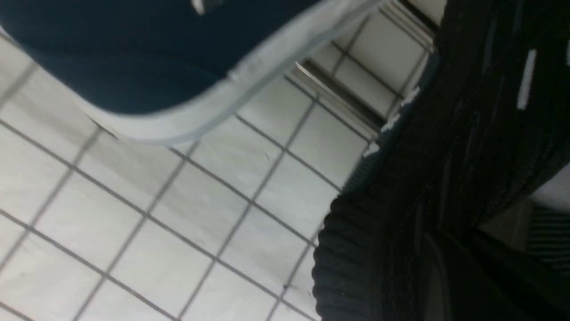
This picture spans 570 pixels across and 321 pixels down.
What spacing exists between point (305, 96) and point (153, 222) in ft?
0.405

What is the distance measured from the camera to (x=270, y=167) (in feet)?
0.846

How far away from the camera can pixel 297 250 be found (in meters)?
0.259

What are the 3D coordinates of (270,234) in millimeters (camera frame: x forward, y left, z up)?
(255, 15, -42)

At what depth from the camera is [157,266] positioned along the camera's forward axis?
0.782 feet

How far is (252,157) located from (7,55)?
14.9 cm

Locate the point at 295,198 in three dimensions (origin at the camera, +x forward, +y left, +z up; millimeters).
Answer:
(261, -1, -20)

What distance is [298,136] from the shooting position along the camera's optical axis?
0.263 metres

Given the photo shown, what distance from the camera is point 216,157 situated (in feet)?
0.820

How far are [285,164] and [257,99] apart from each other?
1.77 inches

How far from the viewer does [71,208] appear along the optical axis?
230mm

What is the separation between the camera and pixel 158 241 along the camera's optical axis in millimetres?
239

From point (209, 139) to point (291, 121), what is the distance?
0.054 meters

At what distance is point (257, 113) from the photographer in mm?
257

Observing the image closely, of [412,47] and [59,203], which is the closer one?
[59,203]

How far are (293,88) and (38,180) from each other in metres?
0.159

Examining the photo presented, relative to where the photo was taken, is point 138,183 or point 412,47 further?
point 412,47

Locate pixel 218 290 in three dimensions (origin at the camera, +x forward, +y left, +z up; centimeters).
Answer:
(24.6, 4.6, -7.4)

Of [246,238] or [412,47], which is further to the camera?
[412,47]

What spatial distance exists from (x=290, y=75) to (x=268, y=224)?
97 mm

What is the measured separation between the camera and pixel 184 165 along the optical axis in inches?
9.67
